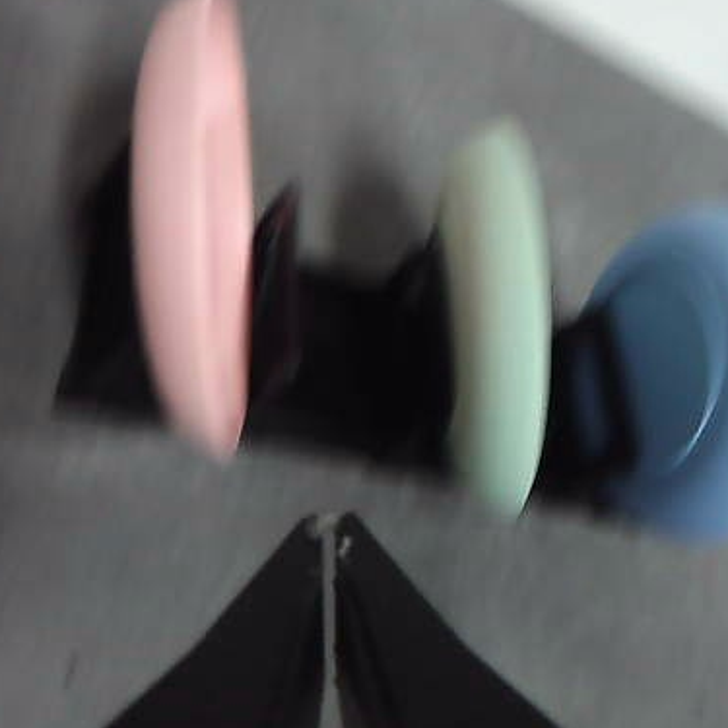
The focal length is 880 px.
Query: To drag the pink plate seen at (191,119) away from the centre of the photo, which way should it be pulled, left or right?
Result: left
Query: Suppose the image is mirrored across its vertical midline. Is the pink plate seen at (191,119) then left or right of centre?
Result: right
